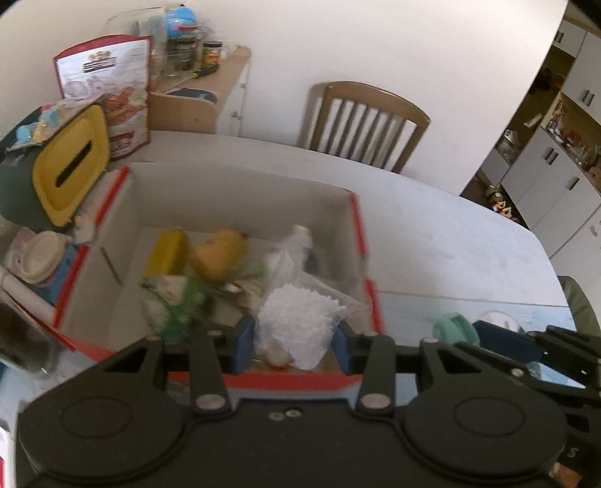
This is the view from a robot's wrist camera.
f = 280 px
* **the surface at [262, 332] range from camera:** 13.1 cm
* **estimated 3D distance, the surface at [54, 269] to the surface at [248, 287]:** 24.9 cm
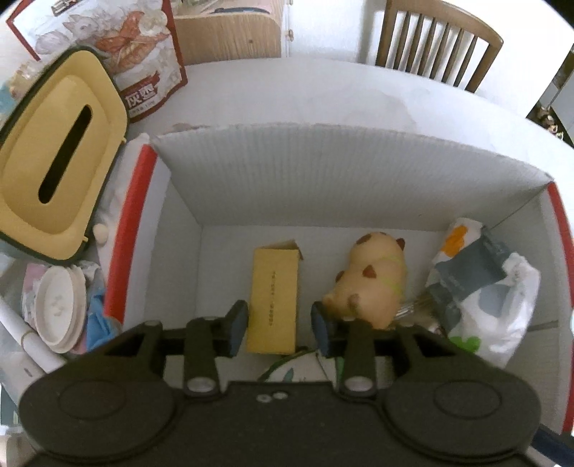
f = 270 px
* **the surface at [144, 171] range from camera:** 11.8 cm
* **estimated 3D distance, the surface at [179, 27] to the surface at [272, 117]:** 20.7 cm
